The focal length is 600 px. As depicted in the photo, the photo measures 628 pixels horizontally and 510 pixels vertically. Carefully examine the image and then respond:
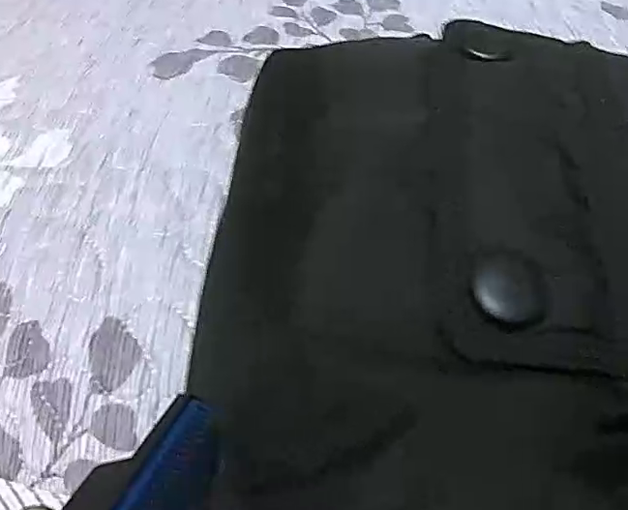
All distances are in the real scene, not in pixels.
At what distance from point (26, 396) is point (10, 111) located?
0.155 metres

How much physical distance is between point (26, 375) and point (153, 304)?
53 millimetres

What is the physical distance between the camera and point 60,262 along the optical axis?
21.3 cm

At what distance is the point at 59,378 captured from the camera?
0.185 metres

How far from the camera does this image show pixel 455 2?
356 mm

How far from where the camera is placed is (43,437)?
17.4 centimetres

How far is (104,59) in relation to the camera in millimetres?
293

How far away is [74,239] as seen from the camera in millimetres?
219

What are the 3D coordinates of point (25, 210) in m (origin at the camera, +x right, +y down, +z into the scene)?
(-0.122, -0.017, 0.228)

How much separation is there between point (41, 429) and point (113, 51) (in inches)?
8.04

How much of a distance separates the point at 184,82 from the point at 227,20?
0.064 m

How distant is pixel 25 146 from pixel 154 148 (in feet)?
0.216

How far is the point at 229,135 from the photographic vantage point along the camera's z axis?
25.7 cm

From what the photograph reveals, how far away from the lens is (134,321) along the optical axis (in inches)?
7.85

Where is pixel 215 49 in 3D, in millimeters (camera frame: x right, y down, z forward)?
(-55, -107, 300)

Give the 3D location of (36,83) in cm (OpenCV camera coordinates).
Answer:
(-15.0, -8.7, 28.1)

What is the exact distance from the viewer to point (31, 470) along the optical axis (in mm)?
168
